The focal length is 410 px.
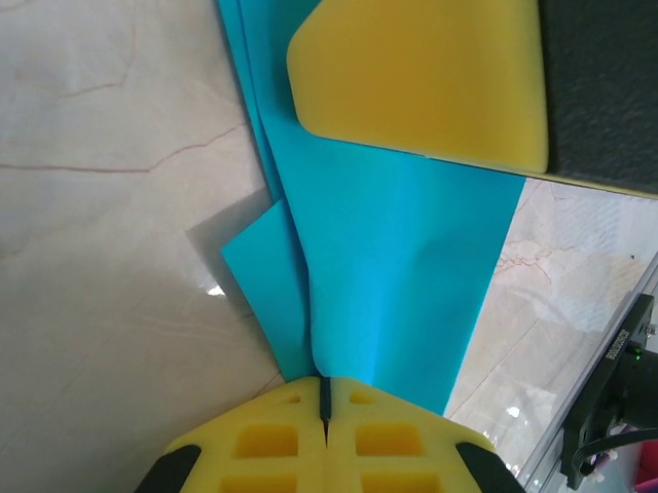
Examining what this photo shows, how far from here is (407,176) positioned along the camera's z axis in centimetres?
9.7

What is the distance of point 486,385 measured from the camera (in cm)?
16.5

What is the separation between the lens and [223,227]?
7.0cm

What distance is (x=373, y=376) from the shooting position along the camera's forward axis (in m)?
0.102

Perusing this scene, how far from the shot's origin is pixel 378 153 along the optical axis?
89 millimetres

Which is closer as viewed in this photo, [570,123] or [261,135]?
[570,123]

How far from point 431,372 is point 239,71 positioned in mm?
90

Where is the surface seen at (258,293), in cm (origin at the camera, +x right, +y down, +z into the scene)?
(-1.2, 0.9, 7.6)

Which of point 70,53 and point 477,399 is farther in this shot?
point 477,399

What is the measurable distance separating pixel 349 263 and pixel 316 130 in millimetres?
34

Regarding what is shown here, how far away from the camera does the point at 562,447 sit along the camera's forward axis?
0.918 ft

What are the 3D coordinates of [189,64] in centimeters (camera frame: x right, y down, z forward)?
(-2.0, -2.8, 6.1)

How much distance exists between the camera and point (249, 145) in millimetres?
70

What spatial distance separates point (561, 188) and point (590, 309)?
0.404ft

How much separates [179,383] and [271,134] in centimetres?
4.7

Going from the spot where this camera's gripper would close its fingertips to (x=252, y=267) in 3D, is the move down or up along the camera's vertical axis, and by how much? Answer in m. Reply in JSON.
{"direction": "up", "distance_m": 0.032}

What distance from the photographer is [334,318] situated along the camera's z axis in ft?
0.291

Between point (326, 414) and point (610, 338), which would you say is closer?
point (326, 414)

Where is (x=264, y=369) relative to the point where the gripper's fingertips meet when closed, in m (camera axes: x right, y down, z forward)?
(-0.013, -0.010, -0.010)

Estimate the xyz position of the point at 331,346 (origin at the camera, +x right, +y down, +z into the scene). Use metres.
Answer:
(0.002, 0.022, 0.089)

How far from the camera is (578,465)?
281 mm

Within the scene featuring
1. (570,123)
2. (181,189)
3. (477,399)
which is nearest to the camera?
(570,123)

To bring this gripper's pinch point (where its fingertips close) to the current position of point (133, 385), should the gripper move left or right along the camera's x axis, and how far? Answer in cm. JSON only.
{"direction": "left", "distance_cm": 3.1}

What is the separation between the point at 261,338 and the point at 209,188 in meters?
0.032

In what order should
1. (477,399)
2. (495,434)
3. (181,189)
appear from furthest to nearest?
(495,434), (477,399), (181,189)

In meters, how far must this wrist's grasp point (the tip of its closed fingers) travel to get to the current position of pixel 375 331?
0.020

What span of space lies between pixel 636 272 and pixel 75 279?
426 millimetres
